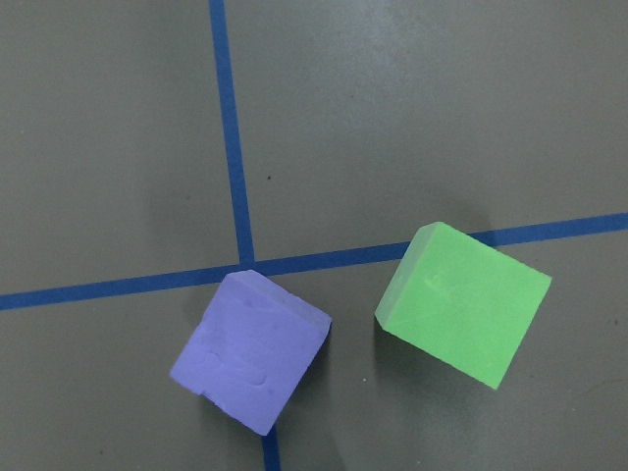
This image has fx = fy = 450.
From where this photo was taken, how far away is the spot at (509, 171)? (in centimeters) Looks like 27.5 centimeters.
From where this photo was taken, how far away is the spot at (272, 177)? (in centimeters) Looks like 28.7 centimeters.
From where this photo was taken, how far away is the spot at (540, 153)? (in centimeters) Looks like 27.4 centimeters.
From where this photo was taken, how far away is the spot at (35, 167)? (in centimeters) Looks like 29.9 centimeters.
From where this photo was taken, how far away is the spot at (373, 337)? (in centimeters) Looks like 27.8 centimeters.
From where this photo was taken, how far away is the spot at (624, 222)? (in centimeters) Looks like 26.9 centimeters.
